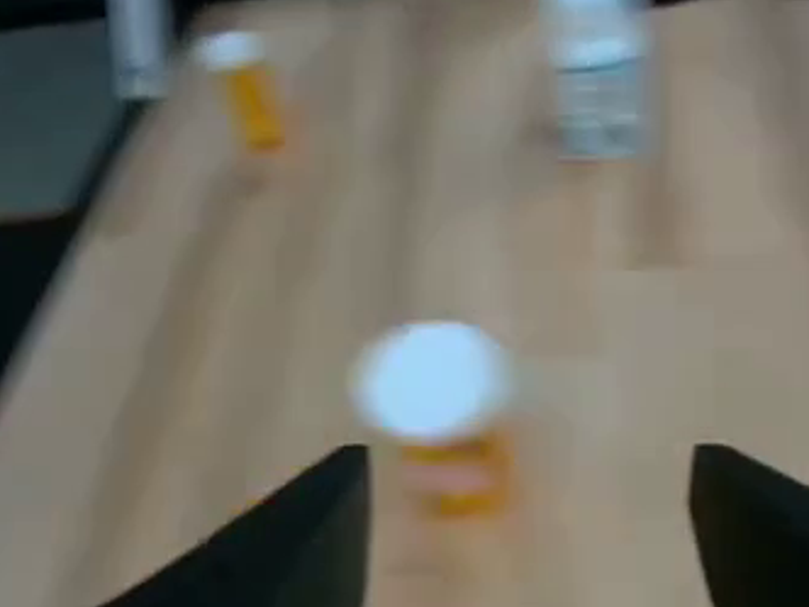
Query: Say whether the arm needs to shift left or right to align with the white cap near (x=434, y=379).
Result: Left.
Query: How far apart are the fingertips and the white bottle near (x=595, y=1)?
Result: 11.8 in.
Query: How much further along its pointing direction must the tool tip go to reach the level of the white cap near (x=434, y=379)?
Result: 5.5 in.
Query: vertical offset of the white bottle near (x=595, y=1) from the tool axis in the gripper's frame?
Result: Up by 3.2 in.
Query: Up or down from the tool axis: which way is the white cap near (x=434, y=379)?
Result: Down.
